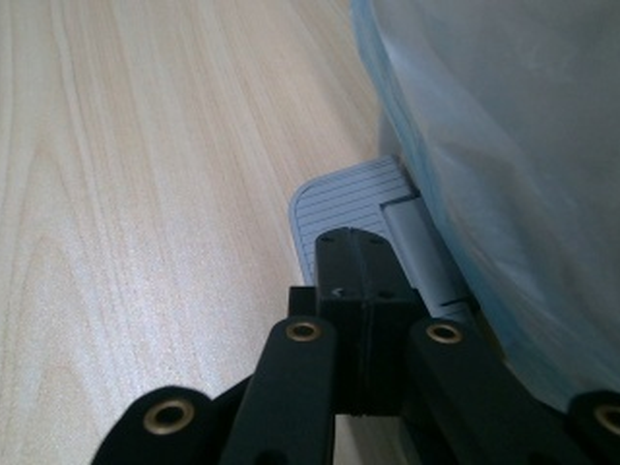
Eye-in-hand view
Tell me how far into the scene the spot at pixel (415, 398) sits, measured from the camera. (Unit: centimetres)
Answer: Around 6.8 centimetres
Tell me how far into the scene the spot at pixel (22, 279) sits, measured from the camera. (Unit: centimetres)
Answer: Around 12.7 centimetres
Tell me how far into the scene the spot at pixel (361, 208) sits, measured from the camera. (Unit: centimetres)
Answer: Around 10.9 centimetres
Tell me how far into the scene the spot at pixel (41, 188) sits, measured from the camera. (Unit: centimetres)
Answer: Around 14.4 centimetres
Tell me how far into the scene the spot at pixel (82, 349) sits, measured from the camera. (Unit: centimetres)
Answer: Around 11.6 centimetres
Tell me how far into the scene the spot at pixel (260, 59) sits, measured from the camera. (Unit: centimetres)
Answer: Around 18.0 centimetres
